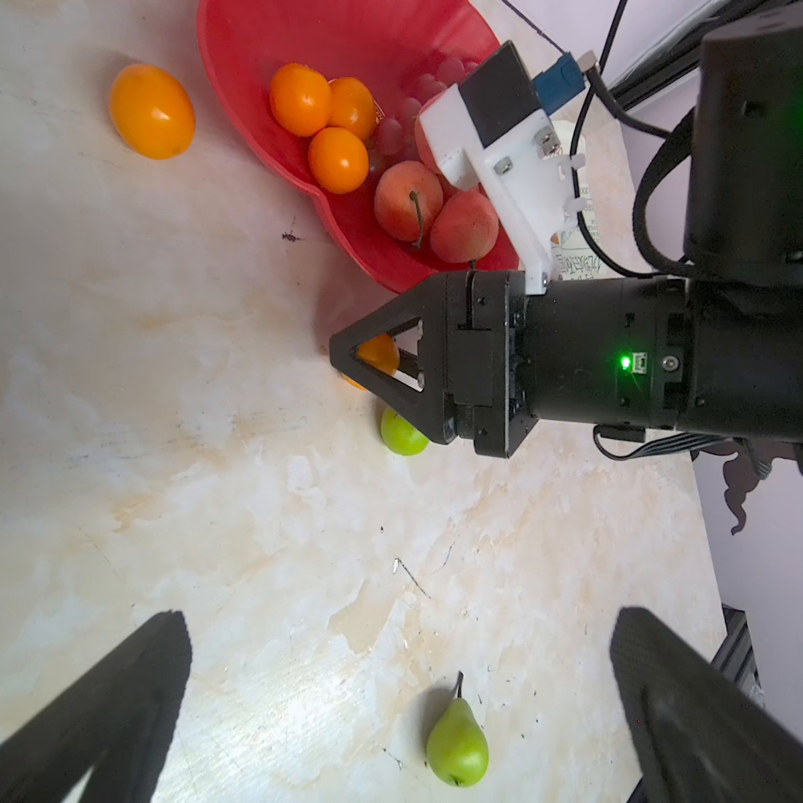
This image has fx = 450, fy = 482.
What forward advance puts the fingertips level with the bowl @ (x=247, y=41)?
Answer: 21.5cm
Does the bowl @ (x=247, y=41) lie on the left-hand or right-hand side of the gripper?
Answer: Left
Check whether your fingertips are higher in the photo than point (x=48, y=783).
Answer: Yes
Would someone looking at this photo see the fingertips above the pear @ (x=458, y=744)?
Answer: Yes
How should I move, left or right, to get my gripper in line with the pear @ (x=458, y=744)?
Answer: Right
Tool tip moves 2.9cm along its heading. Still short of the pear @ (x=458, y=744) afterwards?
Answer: Yes
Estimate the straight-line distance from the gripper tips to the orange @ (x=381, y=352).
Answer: 16.2cm
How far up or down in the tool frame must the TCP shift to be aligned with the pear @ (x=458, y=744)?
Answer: 17.3cm down
